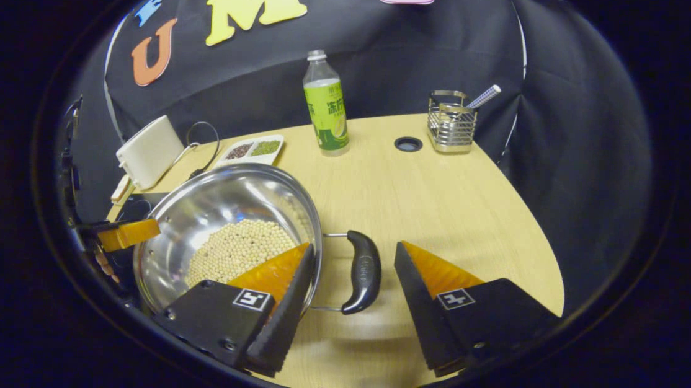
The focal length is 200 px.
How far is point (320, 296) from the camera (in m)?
0.166
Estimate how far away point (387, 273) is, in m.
0.182
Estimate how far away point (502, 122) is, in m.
0.575
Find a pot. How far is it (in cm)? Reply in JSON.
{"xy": [242, 191], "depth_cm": 23.6}
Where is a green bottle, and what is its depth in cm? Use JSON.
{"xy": [322, 79], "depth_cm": 28.4}
